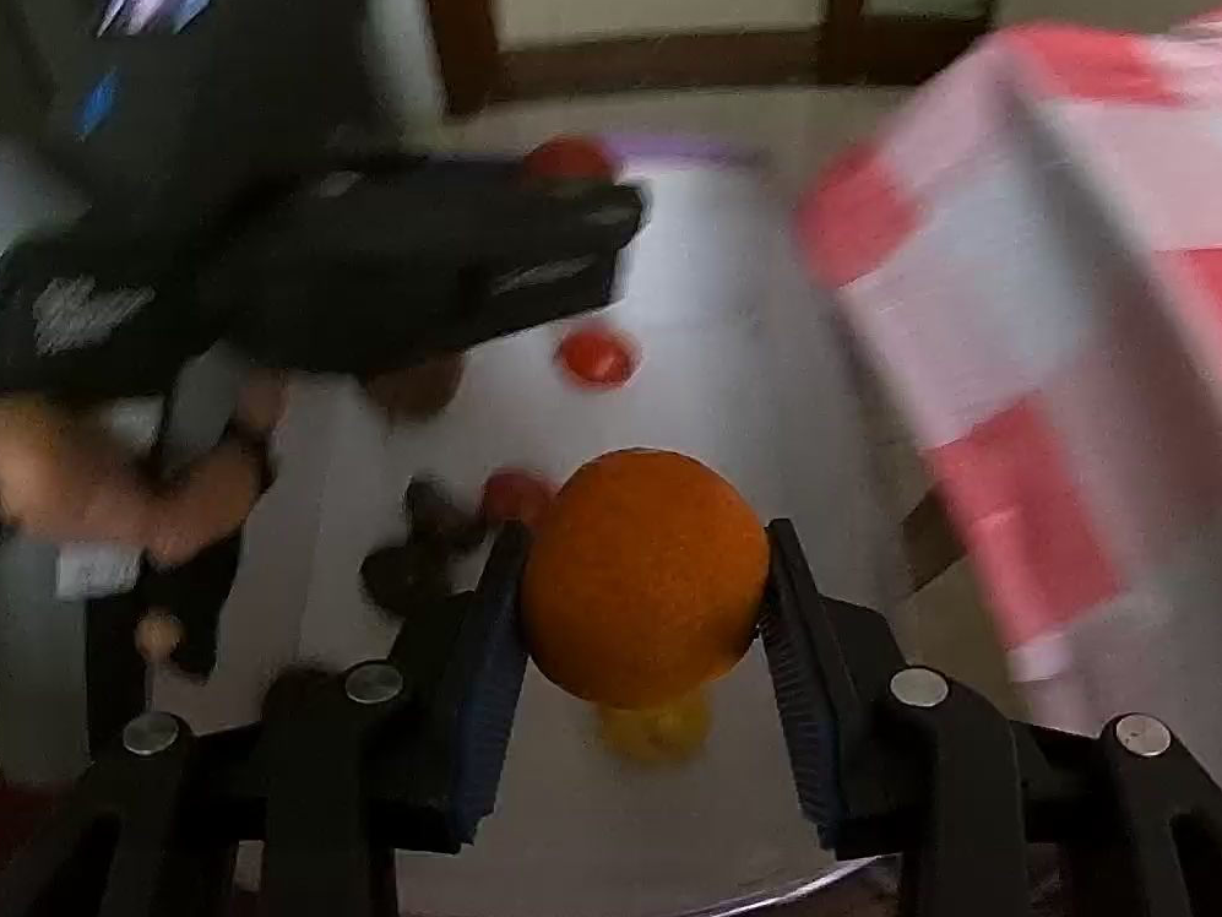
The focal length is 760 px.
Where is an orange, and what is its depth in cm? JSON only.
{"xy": [647, 581], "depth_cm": 9.6}
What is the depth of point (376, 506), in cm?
35.6
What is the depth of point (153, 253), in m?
0.09
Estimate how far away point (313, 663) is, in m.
0.30
